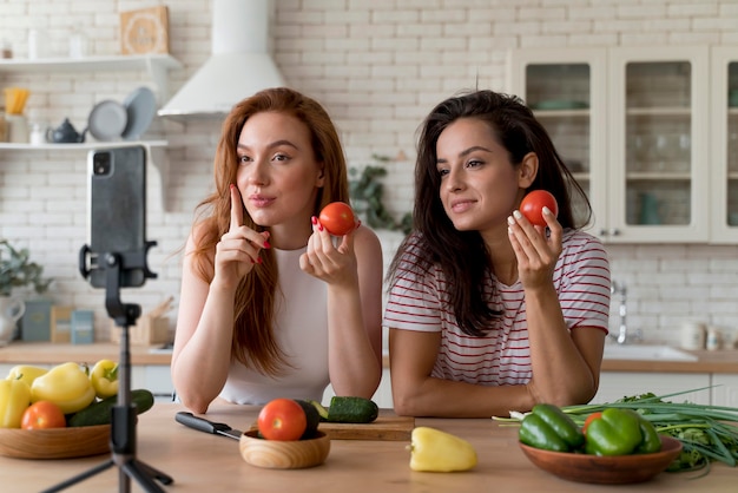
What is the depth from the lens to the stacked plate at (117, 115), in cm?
446.5
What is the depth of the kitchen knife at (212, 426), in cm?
178.3
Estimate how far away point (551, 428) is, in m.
1.435
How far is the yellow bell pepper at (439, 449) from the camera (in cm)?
148.4
